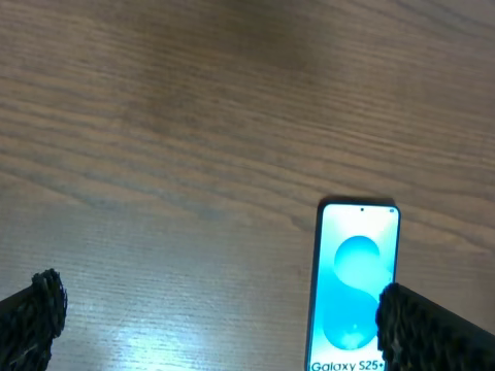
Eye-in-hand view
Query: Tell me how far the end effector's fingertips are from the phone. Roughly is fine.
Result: 226 millimeters
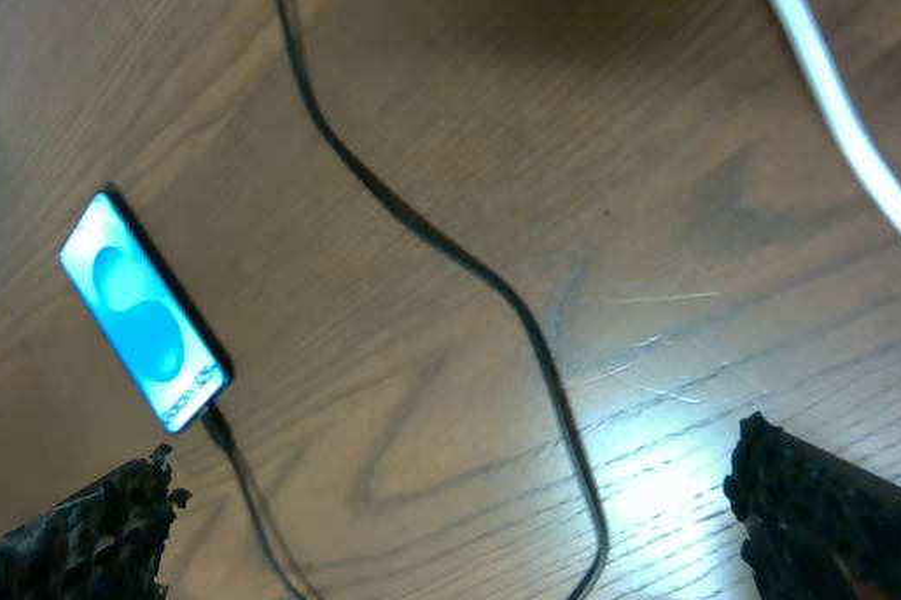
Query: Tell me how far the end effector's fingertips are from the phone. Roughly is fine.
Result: 321 millimeters
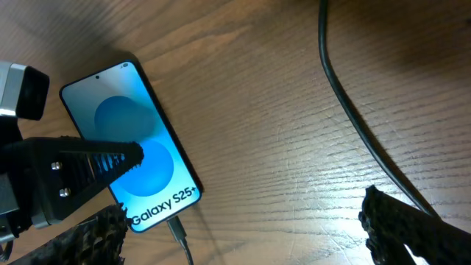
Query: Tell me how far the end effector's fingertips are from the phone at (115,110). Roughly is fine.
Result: 191 millimeters
